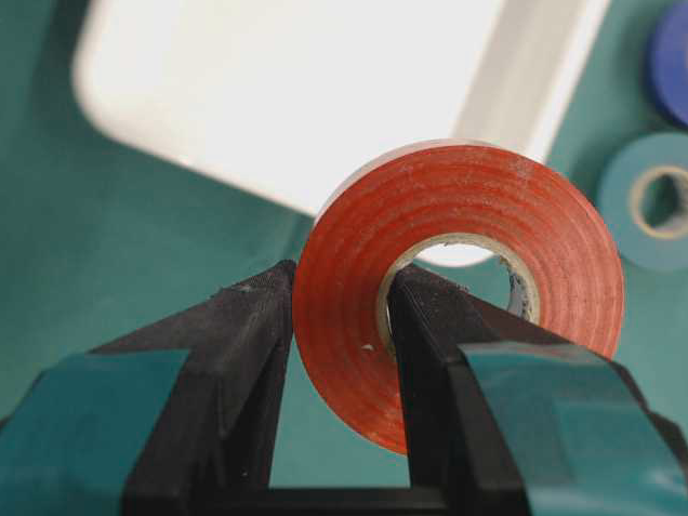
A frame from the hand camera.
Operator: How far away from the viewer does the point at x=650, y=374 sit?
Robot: Estimated at 39.3 cm.
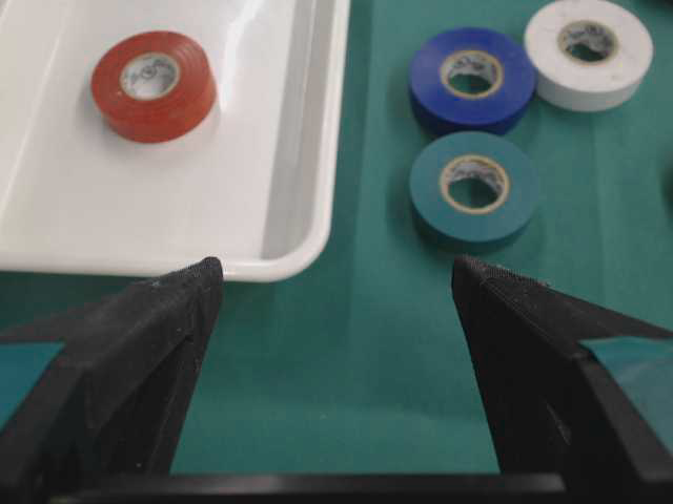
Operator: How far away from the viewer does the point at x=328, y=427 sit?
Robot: Estimated at 33.4 cm.
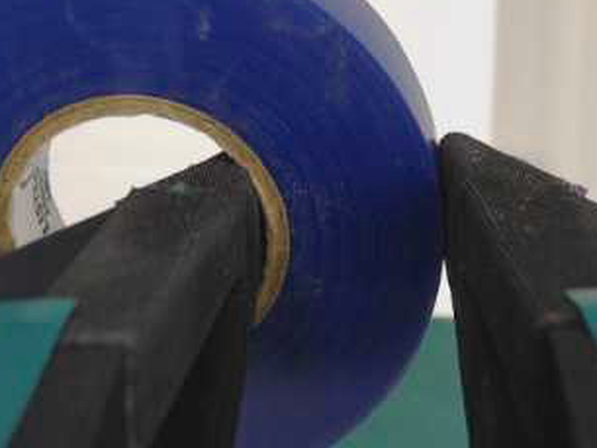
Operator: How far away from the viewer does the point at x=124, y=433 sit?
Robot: Estimated at 8.6 cm.
